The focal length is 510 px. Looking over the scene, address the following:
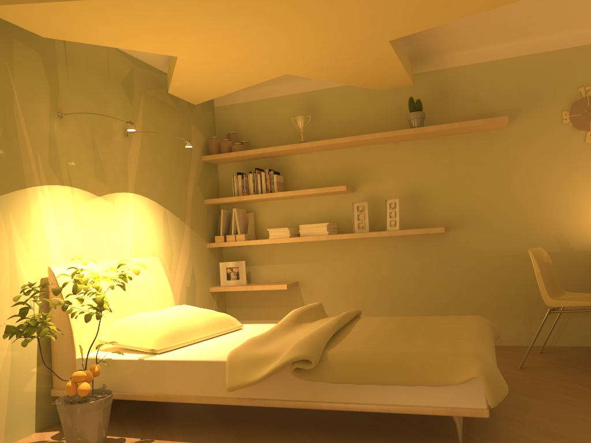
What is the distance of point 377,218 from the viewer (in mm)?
4444

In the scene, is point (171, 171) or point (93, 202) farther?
point (171, 171)

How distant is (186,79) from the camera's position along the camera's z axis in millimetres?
3692

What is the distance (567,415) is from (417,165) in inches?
91.9

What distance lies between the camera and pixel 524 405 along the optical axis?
269 cm

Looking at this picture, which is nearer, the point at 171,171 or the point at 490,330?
the point at 490,330

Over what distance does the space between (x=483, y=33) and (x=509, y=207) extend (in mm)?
1355

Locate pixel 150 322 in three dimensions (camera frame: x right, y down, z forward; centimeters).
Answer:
(-83, 58, 293)

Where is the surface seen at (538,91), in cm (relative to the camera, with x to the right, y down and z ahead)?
(191, -103, 404)

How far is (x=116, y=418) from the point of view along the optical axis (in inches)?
115

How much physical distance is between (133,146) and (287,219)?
1577 millimetres

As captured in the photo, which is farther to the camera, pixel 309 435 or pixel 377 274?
pixel 377 274

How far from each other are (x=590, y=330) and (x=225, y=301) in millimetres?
3086

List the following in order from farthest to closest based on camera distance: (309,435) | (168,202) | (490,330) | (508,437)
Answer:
(168,202), (490,330), (309,435), (508,437)

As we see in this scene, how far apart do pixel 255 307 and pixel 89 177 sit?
6.89ft

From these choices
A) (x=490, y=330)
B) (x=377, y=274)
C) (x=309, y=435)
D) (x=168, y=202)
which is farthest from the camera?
(x=377, y=274)

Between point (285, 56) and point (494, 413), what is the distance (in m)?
2.44

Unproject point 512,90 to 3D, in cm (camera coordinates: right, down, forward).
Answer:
(173, -105, 410)

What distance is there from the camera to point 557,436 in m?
2.26

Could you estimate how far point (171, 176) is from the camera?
4195 millimetres

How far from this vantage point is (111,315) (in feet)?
10.2

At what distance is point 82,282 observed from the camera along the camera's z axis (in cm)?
260

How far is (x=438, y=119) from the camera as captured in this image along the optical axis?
14.1 ft
